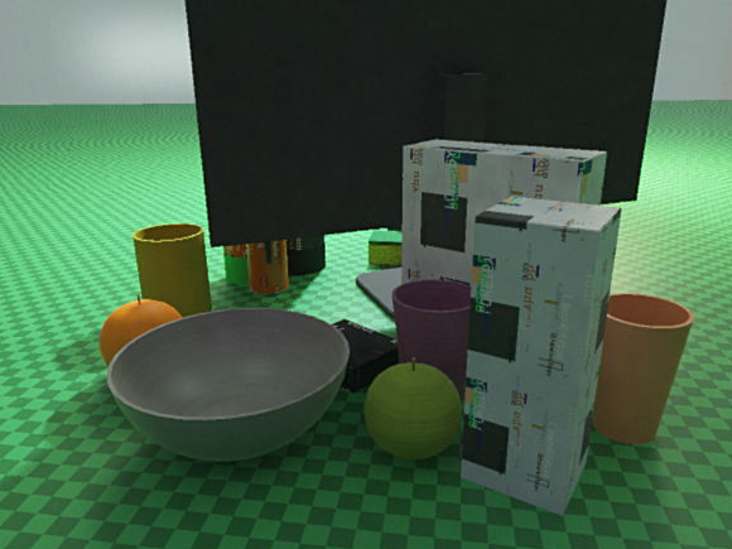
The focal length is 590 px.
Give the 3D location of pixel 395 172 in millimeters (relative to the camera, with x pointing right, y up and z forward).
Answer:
(36, 126, 721)

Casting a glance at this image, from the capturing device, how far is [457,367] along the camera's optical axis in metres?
0.510

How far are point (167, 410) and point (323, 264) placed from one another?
1.403ft

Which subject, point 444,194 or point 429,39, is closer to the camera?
point 444,194

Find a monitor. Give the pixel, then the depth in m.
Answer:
(407, 72), 0.686 m

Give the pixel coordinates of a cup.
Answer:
(639,365)

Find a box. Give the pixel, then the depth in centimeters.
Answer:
(535, 345), 37.5 centimeters

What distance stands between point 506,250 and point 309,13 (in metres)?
0.400

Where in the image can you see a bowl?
(230, 380)

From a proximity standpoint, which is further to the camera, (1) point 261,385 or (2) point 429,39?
(2) point 429,39

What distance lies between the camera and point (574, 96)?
2.552ft

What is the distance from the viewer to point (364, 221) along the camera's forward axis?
28.60 inches

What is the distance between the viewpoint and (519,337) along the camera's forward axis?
1.244ft

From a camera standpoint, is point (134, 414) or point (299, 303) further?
point (299, 303)

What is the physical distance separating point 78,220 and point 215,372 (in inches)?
32.20

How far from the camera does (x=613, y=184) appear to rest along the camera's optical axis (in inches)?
33.36

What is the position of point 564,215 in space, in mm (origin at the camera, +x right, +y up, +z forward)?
(124, 37, 369)

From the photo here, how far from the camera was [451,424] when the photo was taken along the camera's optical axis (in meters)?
0.435

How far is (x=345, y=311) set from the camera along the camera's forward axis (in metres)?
0.739

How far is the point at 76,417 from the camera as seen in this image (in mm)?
518

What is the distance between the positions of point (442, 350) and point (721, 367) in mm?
310
